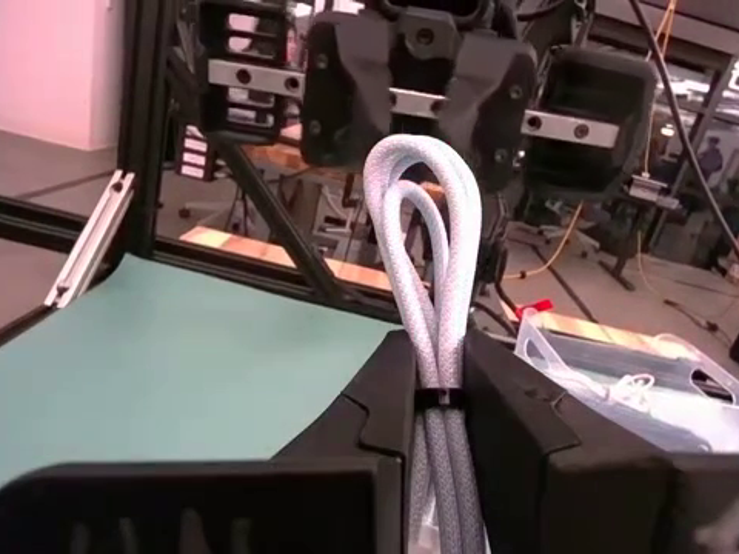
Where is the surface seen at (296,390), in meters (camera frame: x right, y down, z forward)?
(-0.061, 0.095, 0.425)

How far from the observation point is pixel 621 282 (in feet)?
13.241

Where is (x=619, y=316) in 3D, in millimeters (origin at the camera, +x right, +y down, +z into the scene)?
(1656, 259, 3197)

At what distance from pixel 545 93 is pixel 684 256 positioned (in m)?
5.463

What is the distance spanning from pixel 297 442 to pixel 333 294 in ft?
1.703

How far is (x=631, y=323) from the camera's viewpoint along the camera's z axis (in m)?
3.122

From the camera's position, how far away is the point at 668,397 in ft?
1.415

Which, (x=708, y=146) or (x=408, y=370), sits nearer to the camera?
(x=408, y=370)

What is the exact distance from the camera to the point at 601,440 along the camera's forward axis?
0.061m

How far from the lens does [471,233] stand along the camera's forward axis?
109 millimetres

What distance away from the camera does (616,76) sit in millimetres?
191

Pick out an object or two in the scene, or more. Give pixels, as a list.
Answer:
- white cable (430, 253)

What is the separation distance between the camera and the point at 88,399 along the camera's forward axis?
0.361 meters

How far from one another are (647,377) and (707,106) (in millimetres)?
4684

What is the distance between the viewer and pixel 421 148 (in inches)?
4.35

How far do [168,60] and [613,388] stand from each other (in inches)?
21.16

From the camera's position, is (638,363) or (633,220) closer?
(638,363)
